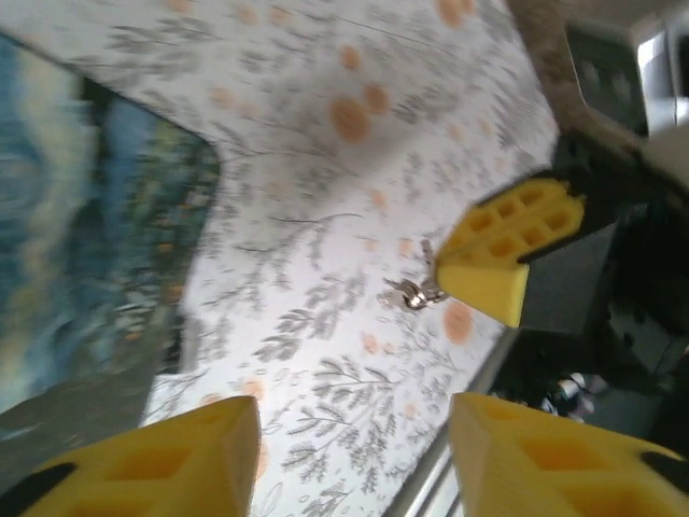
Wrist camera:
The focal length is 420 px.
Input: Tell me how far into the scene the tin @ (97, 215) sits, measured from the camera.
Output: Measured from the camera, the tin @ (97, 215) is 153 mm away.
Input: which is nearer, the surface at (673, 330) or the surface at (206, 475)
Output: Between the surface at (673, 330) and the surface at (206, 475), the one that comes first in depth is the surface at (206, 475).
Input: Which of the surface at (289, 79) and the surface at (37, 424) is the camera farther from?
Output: Depth comparison of the surface at (289, 79) and the surface at (37, 424): the farther is the surface at (289, 79).
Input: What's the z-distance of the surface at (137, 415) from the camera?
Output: The z-distance from the camera to the surface at (137, 415) is 153 mm.
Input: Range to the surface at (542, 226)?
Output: The surface at (542, 226) is at a depth of 168 mm.
